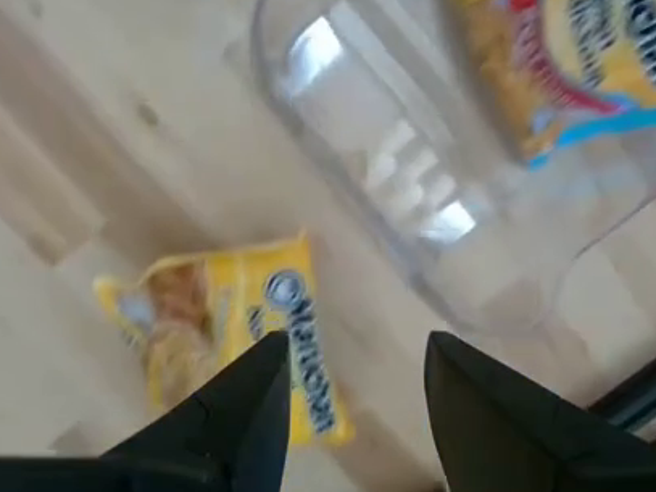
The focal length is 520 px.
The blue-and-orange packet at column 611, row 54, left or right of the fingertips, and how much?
11.7 centimeters right

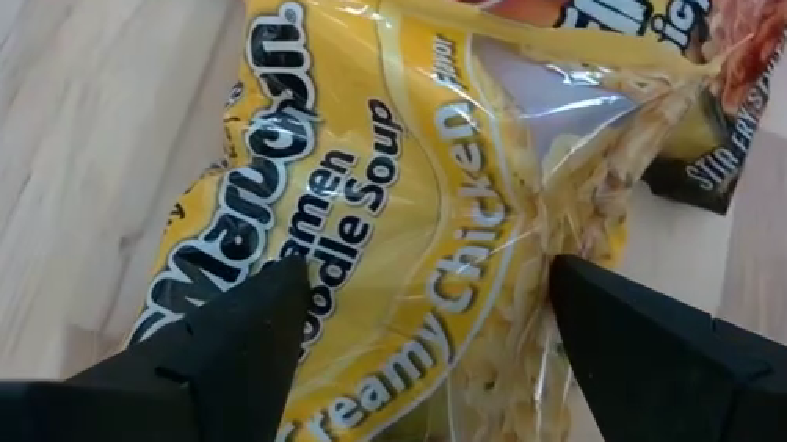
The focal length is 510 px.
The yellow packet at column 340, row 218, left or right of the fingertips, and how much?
1.7 centimeters left

